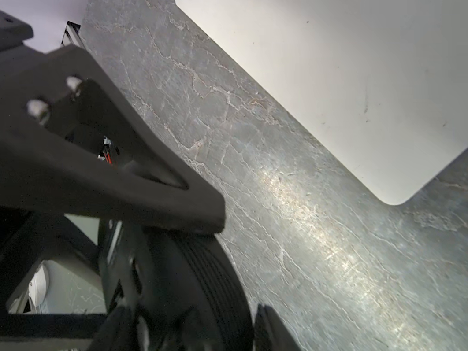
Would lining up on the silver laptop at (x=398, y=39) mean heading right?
Yes
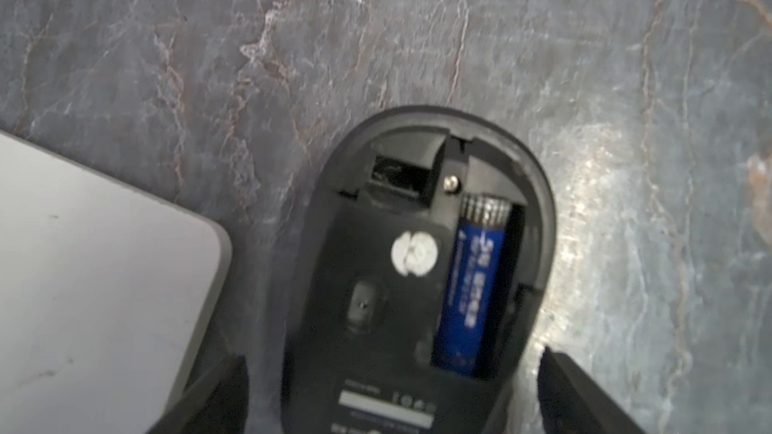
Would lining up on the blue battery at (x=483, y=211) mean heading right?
Yes
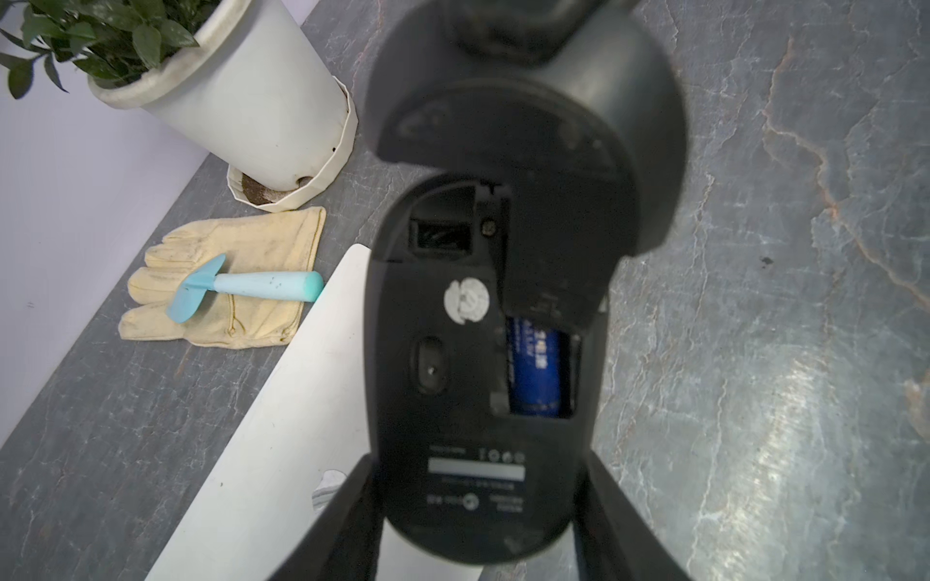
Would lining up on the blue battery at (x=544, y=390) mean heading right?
Yes
